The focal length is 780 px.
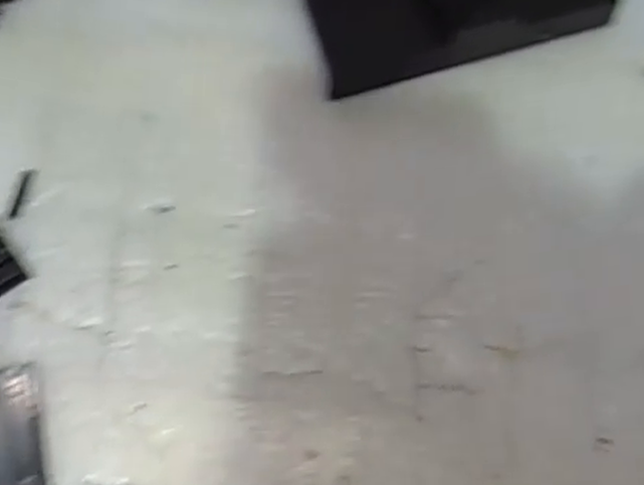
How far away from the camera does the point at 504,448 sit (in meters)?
0.34

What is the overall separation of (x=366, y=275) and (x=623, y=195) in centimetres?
13.9

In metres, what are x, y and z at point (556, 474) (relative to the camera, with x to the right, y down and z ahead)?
(0.100, 0.099, 0.334)

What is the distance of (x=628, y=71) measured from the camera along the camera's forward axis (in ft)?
1.39

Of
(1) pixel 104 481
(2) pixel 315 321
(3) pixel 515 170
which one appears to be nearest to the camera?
(1) pixel 104 481

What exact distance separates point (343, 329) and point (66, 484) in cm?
13.3

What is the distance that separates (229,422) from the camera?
0.33 metres

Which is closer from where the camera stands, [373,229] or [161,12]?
[373,229]

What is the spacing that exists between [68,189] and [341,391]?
16.1 cm

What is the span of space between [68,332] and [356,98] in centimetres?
18.3

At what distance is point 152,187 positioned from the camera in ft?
1.23

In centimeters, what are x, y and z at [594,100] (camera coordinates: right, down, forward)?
(14.2, -7.4, 41.5)

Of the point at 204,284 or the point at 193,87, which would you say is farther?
the point at 193,87

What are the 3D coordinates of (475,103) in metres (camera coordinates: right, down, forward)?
(0.079, -0.071, 0.404)

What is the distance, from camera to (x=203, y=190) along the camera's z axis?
0.37 metres

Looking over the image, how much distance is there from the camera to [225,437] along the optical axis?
0.32 metres

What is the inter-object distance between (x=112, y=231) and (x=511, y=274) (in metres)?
0.19

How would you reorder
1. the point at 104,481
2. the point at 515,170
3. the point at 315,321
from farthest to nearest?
the point at 515,170 → the point at 315,321 → the point at 104,481

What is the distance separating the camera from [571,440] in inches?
13.47

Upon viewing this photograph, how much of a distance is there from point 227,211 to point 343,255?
59mm

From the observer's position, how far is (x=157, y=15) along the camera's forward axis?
0.41 m

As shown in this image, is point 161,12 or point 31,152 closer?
point 31,152

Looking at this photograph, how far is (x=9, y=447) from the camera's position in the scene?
0.31 meters
